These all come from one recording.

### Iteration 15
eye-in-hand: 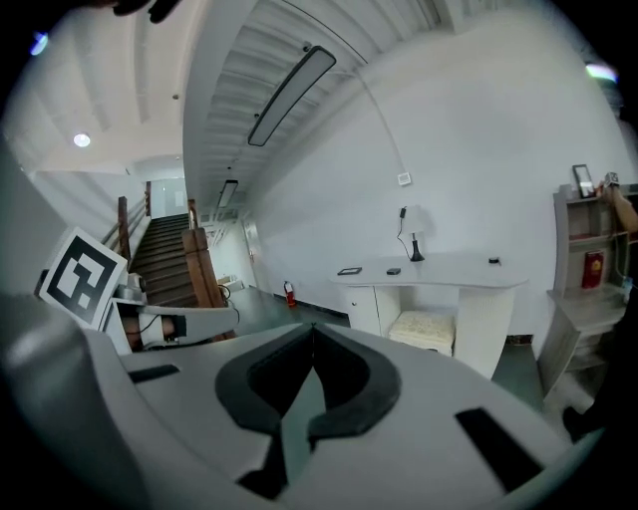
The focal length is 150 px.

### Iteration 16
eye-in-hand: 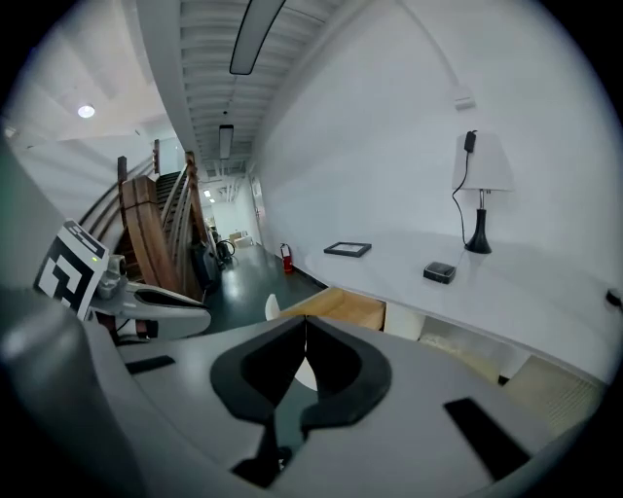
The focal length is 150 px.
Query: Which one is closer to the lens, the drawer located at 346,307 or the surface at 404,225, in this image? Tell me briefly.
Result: It's the drawer located at 346,307.
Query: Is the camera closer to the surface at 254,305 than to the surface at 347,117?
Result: no
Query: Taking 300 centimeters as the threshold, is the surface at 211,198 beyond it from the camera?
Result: yes
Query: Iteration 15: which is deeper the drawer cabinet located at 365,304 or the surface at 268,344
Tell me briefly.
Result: I'd go with the drawer cabinet located at 365,304.
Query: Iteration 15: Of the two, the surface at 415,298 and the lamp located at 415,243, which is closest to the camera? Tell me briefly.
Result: The lamp located at 415,243 is closer to the camera.
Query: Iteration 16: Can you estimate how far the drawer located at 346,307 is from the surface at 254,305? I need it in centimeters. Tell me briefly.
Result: Looks like 133 centimeters.
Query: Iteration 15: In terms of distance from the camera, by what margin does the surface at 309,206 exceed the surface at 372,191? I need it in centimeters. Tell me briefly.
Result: Approximately 62 centimeters.
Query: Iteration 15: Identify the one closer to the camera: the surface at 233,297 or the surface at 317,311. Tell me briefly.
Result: Looks like the surface at 317,311.
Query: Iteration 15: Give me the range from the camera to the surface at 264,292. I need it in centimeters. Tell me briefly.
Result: 376 centimeters, roughly.
